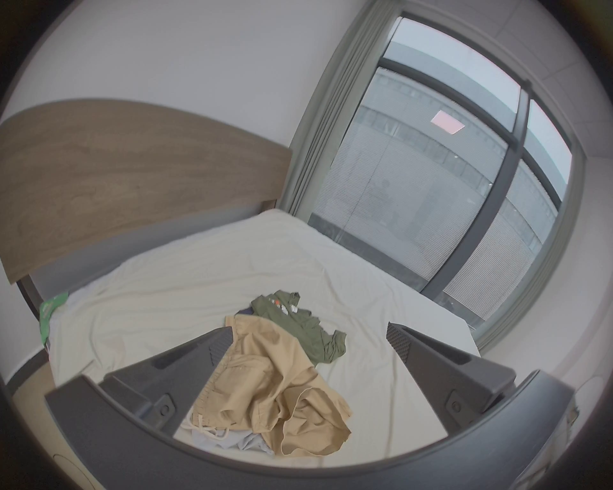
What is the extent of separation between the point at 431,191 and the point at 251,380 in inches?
63.49

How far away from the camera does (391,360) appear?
1.660 ft

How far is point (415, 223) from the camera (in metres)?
1.268

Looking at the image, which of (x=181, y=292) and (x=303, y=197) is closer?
(x=181, y=292)

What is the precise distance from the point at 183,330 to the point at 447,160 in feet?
6.153

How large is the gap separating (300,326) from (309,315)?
85 mm

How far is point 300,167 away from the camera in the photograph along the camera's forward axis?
3.958 ft

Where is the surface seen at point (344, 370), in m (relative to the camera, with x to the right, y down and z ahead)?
(0.117, 0.384, 0.425)

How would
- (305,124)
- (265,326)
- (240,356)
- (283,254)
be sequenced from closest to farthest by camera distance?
1. (240,356)
2. (265,326)
3. (283,254)
4. (305,124)

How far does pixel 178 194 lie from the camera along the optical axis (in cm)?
51.3

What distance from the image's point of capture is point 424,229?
1254 mm

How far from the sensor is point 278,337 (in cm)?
34.3

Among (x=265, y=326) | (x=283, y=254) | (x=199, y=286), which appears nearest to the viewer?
(x=265, y=326)

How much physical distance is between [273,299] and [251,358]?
24.8 cm

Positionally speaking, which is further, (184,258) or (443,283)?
(443,283)

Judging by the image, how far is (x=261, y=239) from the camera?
2.790ft

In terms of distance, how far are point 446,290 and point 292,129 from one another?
192.2cm

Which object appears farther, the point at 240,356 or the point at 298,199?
the point at 298,199

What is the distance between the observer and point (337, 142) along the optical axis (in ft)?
3.597

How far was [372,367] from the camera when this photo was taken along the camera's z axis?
46.0 cm

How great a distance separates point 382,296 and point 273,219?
846mm

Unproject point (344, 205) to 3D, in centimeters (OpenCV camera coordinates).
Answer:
(34.2, -35.7, 143.5)

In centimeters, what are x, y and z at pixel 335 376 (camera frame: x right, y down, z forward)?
(8.5, 38.2, 40.1)
